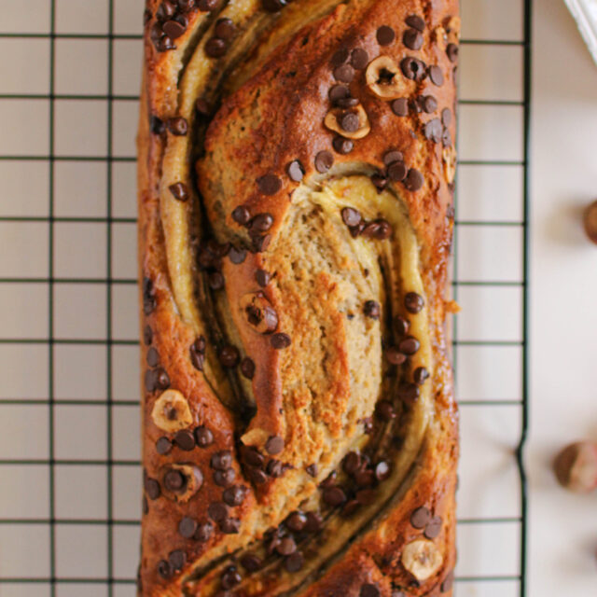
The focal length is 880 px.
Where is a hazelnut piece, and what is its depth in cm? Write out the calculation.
Position in the image: (349, 122)
Edge pixels: (326, 118), (370, 126)
Size in the image = sqrt((370 - 326)**2 + (126 - 118)**2) = 45 px
Physical size ~ 1.5 cm
Depth = focal length * physical size / size in the image = 880 * 1.5 / 45 = 29.3 cm
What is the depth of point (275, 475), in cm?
29.6
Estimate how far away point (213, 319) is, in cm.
30.4
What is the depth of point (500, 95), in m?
0.372
